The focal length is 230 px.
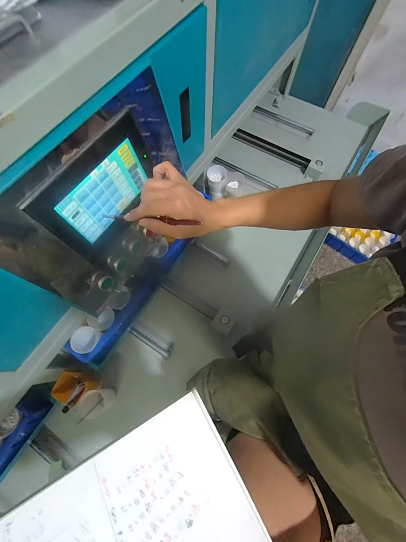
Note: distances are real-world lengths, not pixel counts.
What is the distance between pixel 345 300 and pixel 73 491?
0.312 metres

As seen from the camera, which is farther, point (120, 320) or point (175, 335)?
point (175, 335)

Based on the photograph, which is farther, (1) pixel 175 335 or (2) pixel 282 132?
(2) pixel 282 132

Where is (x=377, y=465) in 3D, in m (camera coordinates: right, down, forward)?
(0.138, 0.153, 0.182)

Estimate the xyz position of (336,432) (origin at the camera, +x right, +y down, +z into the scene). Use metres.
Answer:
(0.128, 0.154, 0.220)

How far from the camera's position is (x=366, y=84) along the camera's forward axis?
1.170 meters

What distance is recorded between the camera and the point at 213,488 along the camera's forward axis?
240 mm

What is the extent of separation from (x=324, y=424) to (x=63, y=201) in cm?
40.5

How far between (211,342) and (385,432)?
1.804 ft

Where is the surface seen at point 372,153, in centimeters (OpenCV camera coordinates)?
(100.3, -69.7, 136.2)

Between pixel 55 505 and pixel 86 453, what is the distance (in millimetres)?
523

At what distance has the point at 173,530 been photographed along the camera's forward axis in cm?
21.4

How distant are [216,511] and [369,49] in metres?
1.707

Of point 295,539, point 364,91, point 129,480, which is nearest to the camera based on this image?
point 129,480

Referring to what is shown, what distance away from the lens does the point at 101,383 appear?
2.185ft

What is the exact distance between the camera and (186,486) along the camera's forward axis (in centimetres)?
23.6

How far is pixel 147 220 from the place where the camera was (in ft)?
1.063

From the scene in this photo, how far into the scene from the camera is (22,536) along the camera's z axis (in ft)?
0.617

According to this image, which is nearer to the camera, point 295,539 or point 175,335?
point 295,539

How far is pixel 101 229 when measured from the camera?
14.80 inches

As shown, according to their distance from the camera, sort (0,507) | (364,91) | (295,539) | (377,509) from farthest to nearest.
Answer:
1. (364,91)
2. (0,507)
3. (295,539)
4. (377,509)

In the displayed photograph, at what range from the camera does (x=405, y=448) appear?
0.172 m

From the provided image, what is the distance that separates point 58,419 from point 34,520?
21.85 inches
